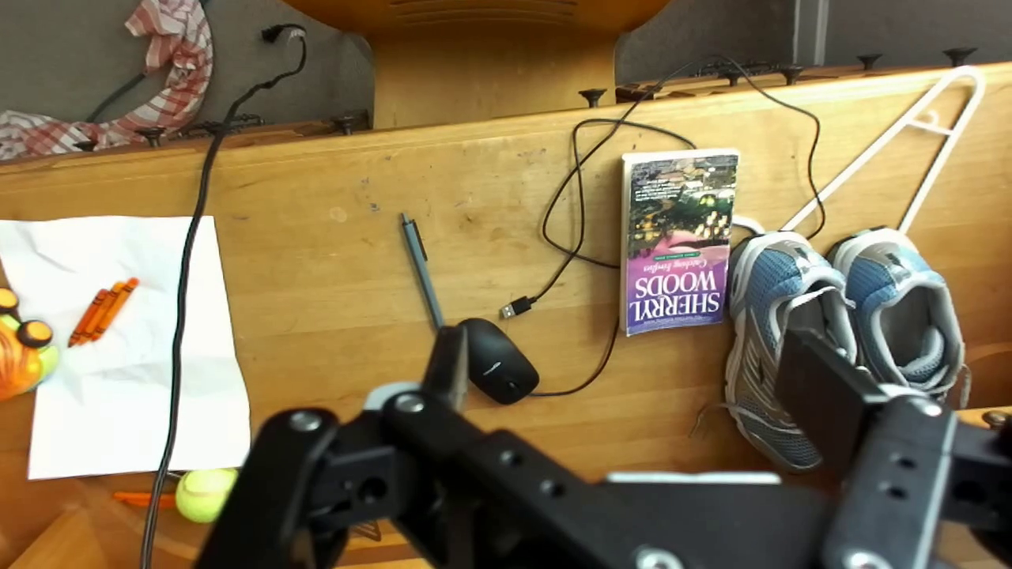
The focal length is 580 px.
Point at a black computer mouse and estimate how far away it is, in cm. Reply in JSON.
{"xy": [498, 362], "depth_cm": 58.3}
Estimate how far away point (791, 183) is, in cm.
55.8
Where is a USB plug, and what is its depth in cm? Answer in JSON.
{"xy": [517, 307], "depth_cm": 58.6}
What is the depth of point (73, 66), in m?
1.237
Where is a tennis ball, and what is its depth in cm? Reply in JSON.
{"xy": [205, 494], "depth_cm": 59.9}
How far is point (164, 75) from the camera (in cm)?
124.7
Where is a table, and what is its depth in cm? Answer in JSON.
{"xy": [315, 301], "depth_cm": 58.0}
